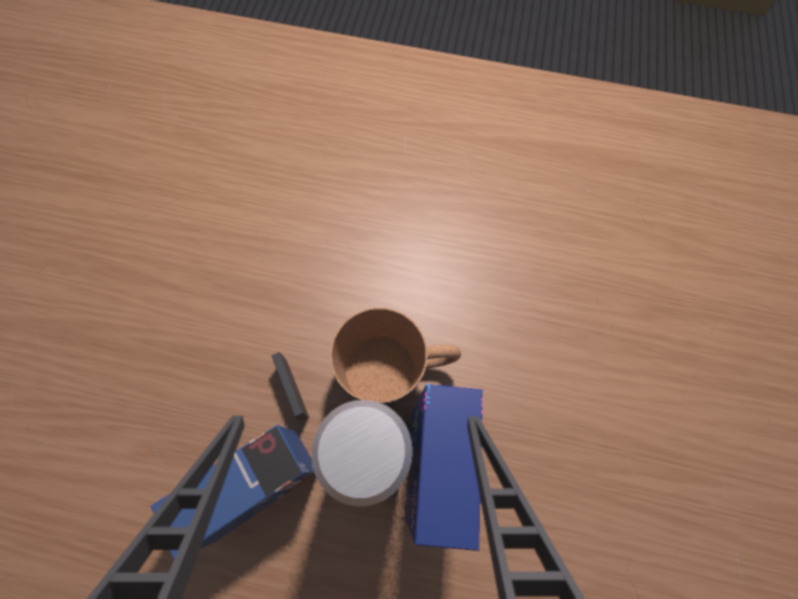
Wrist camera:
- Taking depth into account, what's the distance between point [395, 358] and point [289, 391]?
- 3.6 in.
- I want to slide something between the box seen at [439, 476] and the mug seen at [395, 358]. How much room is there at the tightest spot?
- 0.3 in.
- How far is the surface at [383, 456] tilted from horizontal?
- 0°.
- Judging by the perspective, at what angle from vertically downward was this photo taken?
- 20°.
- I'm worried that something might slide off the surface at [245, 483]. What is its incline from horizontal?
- 0°.
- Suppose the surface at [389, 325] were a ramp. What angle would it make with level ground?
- 84°.
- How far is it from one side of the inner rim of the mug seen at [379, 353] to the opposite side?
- 2.7 in.
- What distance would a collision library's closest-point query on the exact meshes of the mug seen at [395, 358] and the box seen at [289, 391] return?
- 1.4 in.
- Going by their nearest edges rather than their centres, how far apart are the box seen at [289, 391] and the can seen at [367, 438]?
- 1.3 in.
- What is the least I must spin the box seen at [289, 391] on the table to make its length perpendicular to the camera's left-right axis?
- 30°.
